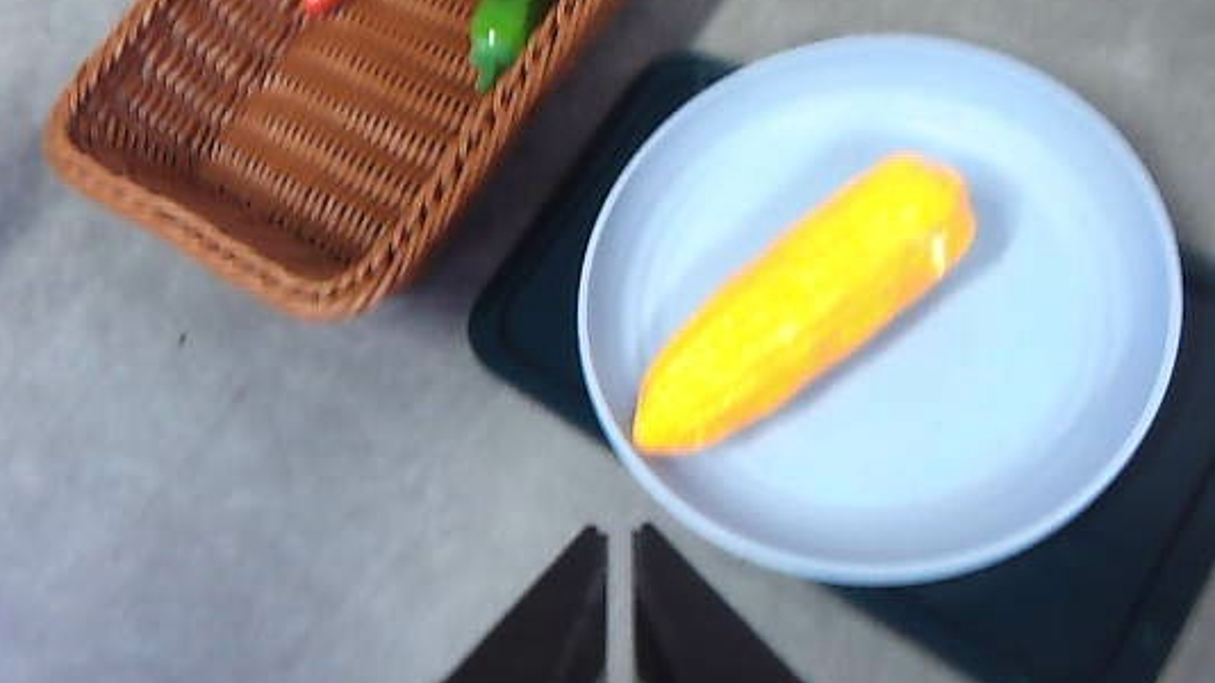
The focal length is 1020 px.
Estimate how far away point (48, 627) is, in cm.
40.4
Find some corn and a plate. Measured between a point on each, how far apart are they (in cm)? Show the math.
Corn: at (806, 301), depth ≈ 33.6 cm
Plate: at (1052, 451), depth ≈ 33.4 cm
Gap in the image plane ≈ 9.3 cm
Depth gap = 33.6 - 33.4 = 0.2 cm
Straight-line distance = sqrt(gap in the image plane^2 + depth gap^2) = sqrt(9.3^2 + 0.2^2) = 9.3 cm
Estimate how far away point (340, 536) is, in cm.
39.1
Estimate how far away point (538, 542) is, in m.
0.372
